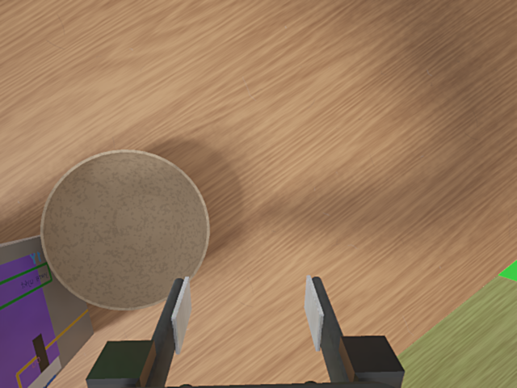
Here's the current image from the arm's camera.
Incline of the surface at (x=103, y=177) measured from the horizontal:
53°
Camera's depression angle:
83°
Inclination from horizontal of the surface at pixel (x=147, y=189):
37°
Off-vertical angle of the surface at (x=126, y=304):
10°
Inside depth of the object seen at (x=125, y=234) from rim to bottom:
0.042 meters
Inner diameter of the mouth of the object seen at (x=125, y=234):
0.101 meters
